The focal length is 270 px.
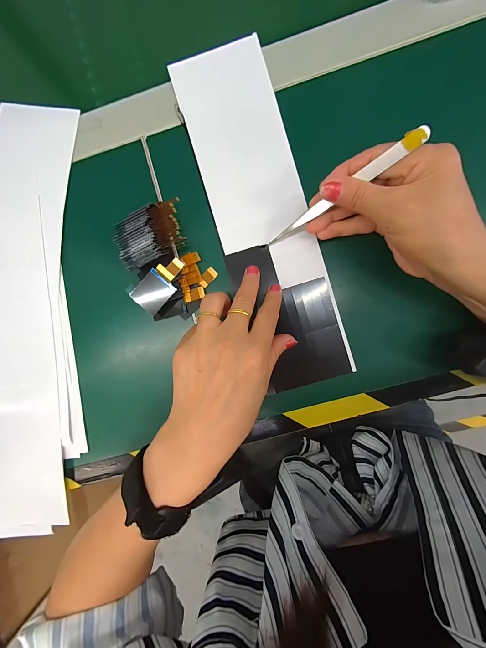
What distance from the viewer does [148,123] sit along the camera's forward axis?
9.95 inches

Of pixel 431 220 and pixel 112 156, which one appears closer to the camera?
pixel 431 220

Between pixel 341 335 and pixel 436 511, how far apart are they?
0.159m

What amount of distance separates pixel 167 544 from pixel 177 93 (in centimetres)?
131.2

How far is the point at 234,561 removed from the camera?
23.9 cm

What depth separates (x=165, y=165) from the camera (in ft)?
0.831

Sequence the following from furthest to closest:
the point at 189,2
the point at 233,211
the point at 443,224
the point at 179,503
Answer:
the point at 189,2
the point at 233,211
the point at 179,503
the point at 443,224

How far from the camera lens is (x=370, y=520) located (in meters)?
0.281

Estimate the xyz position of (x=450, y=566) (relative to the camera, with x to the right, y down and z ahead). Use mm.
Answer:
(139, 162, 181)

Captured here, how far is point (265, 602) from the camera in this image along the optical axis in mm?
185

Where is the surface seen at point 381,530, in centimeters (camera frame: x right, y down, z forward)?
(13.9, 20.7, 27.2)

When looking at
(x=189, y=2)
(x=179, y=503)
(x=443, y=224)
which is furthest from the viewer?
(x=189, y=2)

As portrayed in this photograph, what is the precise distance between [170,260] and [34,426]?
0.770 ft

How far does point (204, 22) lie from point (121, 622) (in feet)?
2.313

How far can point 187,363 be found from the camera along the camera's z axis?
19.5 centimetres

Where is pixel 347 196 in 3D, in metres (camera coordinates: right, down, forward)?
(0.073, -0.089, 0.188)

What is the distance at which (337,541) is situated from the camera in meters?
0.276

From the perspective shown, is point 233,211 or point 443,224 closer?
point 443,224

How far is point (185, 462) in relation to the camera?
0.181 meters

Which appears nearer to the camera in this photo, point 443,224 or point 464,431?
point 443,224

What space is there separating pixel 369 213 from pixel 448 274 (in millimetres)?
66

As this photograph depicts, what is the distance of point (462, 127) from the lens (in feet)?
2.848

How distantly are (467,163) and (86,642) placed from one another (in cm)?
132.5
